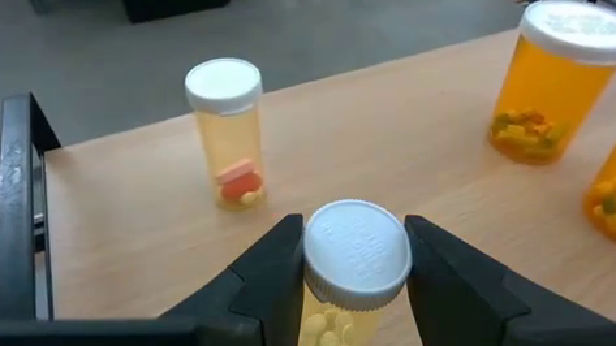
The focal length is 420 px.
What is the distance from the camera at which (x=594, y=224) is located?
0.180m

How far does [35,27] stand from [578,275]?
8.798 feet

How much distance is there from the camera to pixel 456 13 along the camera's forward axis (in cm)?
238.2

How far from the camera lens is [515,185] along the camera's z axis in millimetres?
197

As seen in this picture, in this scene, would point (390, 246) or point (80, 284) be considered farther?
point (80, 284)

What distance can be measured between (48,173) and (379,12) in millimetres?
2420

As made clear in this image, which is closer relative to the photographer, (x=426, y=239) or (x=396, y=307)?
(x=426, y=239)

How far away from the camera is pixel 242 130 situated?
0.153 meters

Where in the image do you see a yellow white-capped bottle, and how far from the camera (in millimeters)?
[345, 273], 91 millimeters

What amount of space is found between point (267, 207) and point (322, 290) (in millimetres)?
97

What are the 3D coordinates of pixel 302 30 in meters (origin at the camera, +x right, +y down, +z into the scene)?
(-0.027, -0.756, 2.214)

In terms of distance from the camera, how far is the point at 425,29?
88.25 inches

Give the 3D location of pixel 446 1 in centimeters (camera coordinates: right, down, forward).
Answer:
(83.0, -102.9, 247.7)

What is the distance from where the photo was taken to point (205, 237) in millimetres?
175

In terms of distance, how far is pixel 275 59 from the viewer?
2.010m

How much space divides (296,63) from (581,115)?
1.883 m

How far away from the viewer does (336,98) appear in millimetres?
243
